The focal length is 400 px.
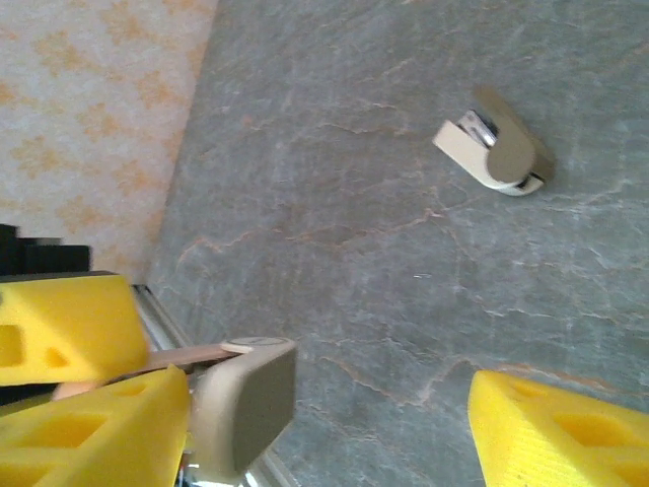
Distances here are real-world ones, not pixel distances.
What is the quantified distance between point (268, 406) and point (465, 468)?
16.4cm

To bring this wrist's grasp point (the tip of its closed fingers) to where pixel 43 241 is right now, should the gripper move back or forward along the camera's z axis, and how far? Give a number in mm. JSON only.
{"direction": "forward", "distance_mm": 59}

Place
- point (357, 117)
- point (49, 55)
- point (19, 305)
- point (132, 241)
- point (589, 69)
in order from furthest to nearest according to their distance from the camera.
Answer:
point (132, 241) > point (49, 55) > point (357, 117) > point (589, 69) > point (19, 305)

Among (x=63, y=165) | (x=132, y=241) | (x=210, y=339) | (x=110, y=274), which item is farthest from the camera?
(x=132, y=241)

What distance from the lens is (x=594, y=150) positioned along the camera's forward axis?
7.75 inches

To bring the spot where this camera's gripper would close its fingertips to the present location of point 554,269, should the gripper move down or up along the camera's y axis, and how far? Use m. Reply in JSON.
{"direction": "up", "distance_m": 0.020}

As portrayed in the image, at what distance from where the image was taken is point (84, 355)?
94mm

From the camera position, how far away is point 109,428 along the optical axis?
6.5 cm

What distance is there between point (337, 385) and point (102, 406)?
248 millimetres

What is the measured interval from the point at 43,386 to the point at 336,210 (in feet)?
0.809

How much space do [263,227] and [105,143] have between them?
1.158ft

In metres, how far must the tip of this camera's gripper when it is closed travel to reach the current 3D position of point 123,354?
0.054

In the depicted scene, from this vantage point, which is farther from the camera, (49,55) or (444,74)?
(49,55)

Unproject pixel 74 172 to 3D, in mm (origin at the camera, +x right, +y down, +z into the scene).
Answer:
(-372, -98, 575)

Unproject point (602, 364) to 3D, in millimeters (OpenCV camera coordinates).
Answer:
(129, 58, 184)

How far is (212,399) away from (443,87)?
0.800ft

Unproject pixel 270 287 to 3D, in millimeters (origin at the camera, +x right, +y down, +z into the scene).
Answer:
(-56, 45, 379)

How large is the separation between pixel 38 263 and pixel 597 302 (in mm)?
243

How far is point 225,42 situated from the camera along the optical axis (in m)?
0.515

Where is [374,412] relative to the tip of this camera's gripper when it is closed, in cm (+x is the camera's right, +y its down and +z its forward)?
(3.2, 8.4, 18.0)

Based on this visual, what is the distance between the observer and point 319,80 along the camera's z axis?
0.363 metres

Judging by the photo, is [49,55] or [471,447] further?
[49,55]

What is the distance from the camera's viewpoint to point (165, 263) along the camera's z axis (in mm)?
565

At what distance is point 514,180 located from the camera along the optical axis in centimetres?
19.9

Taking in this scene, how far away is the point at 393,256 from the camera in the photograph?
10.97 inches

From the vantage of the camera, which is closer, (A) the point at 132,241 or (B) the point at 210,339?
(B) the point at 210,339

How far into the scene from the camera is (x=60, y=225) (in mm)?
585
